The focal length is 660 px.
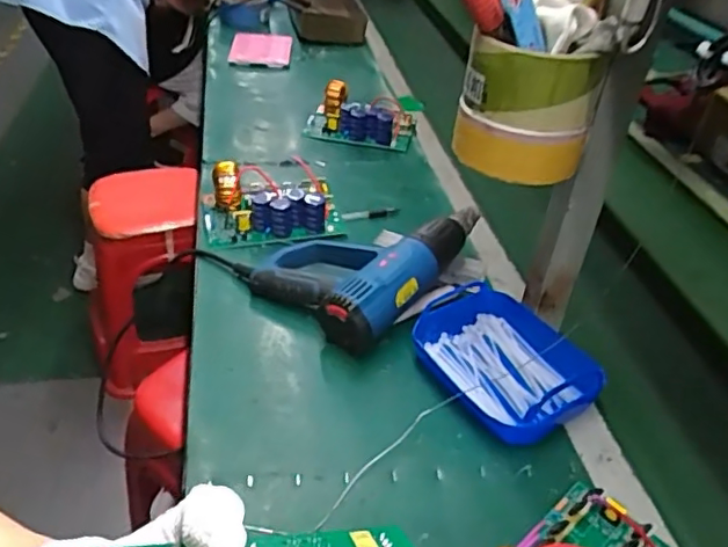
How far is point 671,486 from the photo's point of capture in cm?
75.0

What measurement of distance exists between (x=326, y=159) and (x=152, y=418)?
1.731 feet

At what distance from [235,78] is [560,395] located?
1108mm

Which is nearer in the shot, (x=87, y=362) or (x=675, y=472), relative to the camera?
(x=675, y=472)

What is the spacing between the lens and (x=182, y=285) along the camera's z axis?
2.046 meters

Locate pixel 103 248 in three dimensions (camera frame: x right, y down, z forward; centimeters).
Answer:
(-60.0, -5.7, 151.6)

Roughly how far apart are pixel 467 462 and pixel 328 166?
0.632m

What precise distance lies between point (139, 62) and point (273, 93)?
0.447 metres

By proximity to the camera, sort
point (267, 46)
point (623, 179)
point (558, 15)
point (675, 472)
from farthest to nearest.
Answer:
point (267, 46), point (623, 179), point (675, 472), point (558, 15)

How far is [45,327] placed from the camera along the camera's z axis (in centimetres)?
200.2

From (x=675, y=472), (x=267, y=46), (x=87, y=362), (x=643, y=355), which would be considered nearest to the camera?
(x=675, y=472)

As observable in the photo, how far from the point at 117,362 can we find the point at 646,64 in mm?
1435

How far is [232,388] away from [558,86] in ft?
1.483

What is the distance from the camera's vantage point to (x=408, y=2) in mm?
1959

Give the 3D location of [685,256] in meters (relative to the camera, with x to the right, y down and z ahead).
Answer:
(0.522, -0.027, 1.067)

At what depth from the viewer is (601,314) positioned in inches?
34.46

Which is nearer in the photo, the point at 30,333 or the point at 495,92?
the point at 495,92

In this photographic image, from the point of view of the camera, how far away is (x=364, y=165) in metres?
1.151

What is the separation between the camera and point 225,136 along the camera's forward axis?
4.185 ft

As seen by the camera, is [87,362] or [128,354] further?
[87,362]

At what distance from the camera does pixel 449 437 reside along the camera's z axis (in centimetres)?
68.5

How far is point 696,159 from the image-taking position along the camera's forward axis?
4.233 feet

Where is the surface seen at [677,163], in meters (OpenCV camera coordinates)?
(0.607, -0.212, 1.273)
